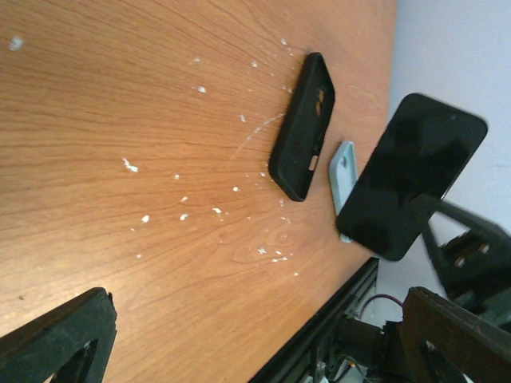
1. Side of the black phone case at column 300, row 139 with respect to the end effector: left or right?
Right
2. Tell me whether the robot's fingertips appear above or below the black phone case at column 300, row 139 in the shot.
Below
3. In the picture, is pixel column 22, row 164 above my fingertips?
Yes
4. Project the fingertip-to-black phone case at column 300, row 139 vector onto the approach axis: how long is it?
24.6 cm
